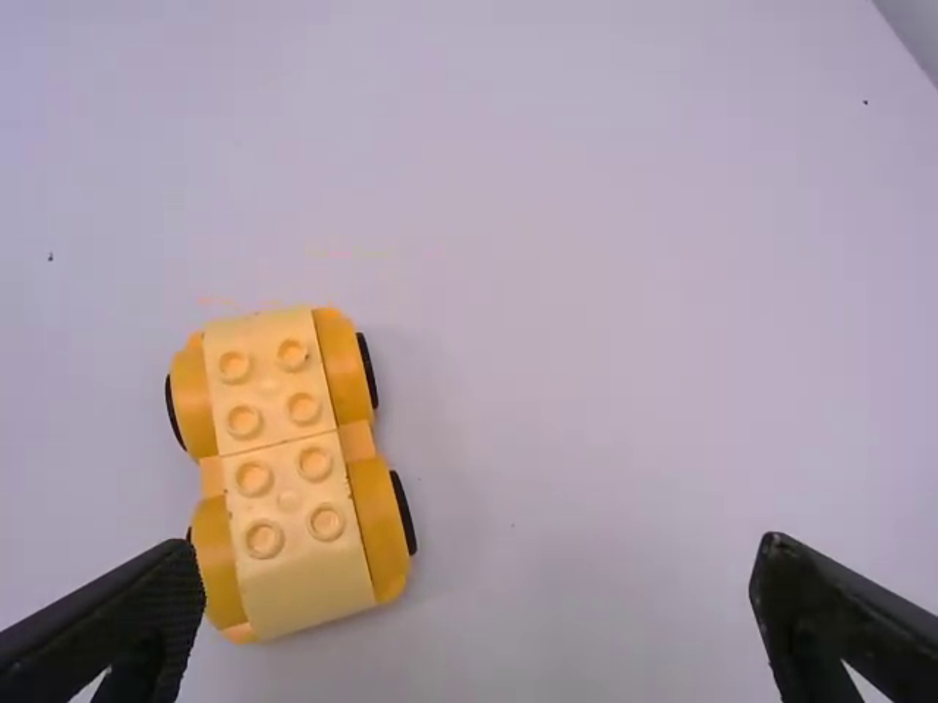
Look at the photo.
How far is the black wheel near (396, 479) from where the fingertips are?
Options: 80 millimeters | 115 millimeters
80 millimeters
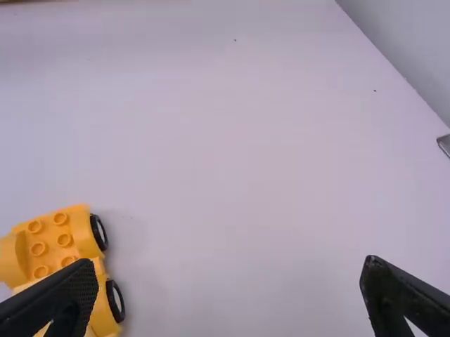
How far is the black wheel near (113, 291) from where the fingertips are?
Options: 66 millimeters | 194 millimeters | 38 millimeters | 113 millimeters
113 millimeters
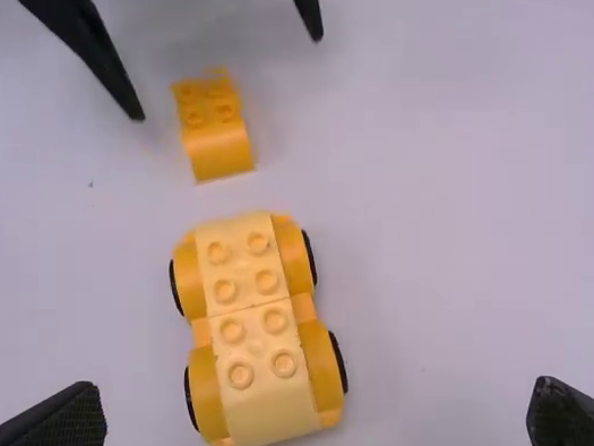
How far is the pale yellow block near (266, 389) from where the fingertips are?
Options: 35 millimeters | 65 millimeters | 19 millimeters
65 millimeters
